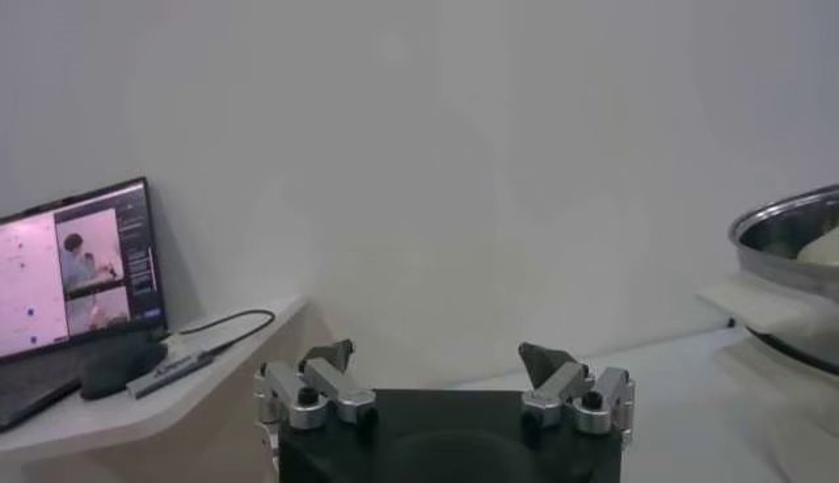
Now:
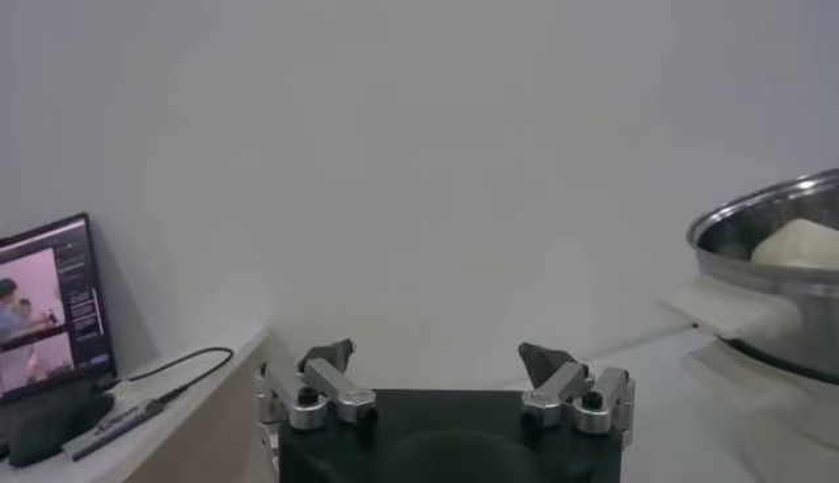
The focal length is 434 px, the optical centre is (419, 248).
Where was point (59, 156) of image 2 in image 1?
[123, 122]
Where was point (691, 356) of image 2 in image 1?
[724, 351]
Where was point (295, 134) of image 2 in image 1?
[343, 110]
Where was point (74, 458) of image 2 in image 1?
[136, 396]
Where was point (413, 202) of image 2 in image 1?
[453, 183]
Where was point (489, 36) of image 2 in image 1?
[541, 19]
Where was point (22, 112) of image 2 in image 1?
[93, 79]
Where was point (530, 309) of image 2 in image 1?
[561, 295]
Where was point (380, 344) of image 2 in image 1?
[412, 319]
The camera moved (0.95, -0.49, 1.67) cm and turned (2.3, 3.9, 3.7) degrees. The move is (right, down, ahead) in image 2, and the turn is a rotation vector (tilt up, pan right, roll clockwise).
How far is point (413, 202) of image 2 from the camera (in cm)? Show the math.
Match in image 1: (453, 183)
Lens distortion: small
With the camera's turn undone = (453, 183) rotated by (-2.3, -3.9, -3.7) degrees = (420, 200)
Parallax in x = 420 - 413 = 7 px, too small to triangulate
Estimated depth ≈ 62.1 cm
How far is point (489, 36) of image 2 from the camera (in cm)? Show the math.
Match in image 1: (541, 19)
Lens distortion: small
With the camera's turn undone = (541, 19) rotated by (-2.3, -3.9, -3.7) degrees = (494, 38)
Parallax in x = 494 - 489 = 5 px, too small to triangulate
Estimated depth ≈ 58.9 cm
